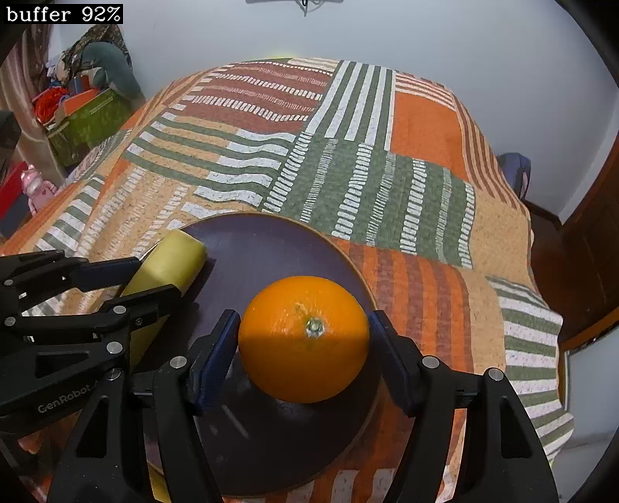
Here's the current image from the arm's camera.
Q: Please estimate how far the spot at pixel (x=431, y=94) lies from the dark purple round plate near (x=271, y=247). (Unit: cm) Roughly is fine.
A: 40
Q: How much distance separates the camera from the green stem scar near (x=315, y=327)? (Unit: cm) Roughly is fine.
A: 10
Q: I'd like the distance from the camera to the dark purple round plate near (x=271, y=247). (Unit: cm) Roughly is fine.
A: 16
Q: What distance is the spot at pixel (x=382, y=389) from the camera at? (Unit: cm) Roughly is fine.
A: 11
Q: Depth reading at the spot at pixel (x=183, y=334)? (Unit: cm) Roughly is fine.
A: 14
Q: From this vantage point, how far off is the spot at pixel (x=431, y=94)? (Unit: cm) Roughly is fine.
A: 31
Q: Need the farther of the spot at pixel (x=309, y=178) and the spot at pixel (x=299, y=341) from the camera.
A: spot at pixel (x=309, y=178)
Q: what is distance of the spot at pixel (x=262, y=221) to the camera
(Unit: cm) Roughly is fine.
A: 17
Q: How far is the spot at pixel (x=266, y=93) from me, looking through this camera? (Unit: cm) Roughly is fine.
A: 28
